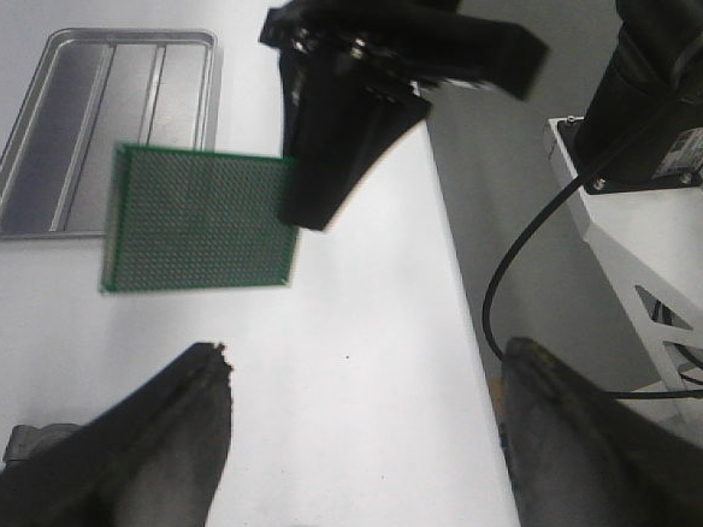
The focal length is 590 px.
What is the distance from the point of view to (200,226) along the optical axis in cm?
22.5

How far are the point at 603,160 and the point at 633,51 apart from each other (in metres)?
0.075

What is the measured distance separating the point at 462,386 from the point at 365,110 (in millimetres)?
200

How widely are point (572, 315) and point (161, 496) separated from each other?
121.8 cm

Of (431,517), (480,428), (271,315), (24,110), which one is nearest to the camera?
(431,517)

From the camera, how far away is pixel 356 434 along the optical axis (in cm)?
34.4

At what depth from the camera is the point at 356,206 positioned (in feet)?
1.449

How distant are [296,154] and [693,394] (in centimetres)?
44.2

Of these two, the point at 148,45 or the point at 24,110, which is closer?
the point at 24,110

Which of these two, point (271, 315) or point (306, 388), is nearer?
point (306, 388)

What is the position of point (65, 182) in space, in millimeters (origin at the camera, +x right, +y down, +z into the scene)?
(-205, -59, 431)

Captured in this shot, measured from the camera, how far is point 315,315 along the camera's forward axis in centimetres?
38.8

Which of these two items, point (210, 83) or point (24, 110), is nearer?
point (24, 110)

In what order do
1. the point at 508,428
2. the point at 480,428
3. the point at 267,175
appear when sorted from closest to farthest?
the point at 508,428 < the point at 267,175 < the point at 480,428

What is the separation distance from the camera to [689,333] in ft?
1.534

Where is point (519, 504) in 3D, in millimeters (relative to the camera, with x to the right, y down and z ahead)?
(90, 129, 324)

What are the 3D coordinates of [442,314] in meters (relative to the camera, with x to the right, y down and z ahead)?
(0.060, 0.034, 0.392)

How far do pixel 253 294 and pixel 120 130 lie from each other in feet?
0.607

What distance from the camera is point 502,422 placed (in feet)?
1.183

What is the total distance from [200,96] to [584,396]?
0.471m

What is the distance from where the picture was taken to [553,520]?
0.093m

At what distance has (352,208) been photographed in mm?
440

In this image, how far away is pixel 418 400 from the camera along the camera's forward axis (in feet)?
1.174
